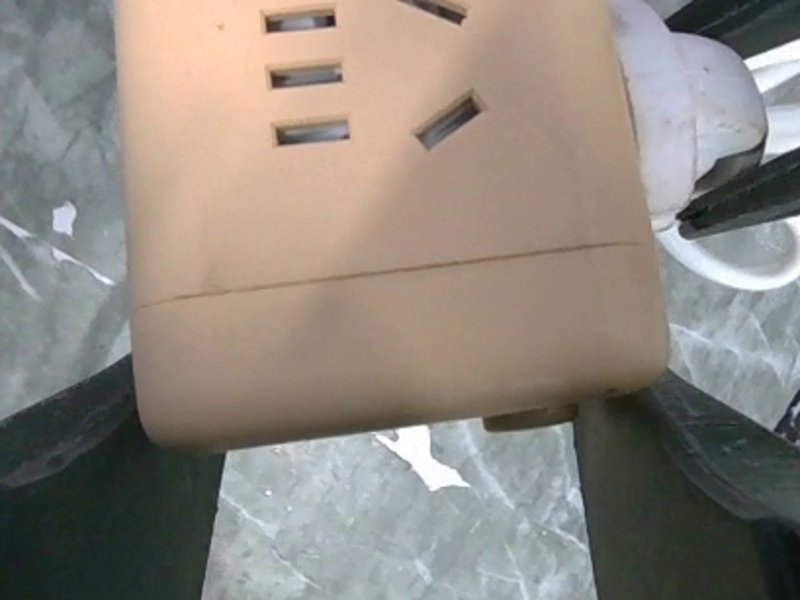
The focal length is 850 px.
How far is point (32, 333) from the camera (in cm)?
23.0
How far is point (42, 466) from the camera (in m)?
0.079
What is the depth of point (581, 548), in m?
0.305
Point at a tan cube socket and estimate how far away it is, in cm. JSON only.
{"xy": [380, 163], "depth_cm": 8.7}
